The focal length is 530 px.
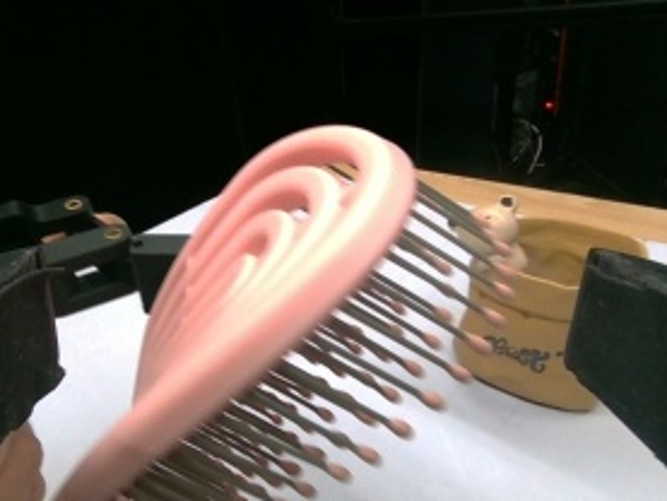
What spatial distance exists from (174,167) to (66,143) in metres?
0.30

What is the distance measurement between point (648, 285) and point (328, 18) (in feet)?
4.86

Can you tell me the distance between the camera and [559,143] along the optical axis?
197.8cm

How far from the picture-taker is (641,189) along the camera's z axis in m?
1.63

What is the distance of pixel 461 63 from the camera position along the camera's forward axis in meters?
1.52

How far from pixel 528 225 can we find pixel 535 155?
1770 mm

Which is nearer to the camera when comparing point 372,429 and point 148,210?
point 372,429

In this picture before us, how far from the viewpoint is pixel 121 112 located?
117.1cm

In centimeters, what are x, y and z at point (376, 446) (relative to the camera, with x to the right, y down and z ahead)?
(2.1, 9.9, 27.0)

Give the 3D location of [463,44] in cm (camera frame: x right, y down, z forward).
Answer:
(35.5, -57.3, 150.9)

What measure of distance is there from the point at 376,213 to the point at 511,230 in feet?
0.66

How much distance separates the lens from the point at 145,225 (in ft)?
4.27

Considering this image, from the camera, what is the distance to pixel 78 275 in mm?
149

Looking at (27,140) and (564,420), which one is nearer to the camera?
(564,420)

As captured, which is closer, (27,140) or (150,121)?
(27,140)

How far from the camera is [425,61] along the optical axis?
1.43m

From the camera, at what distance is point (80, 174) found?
1.13 metres
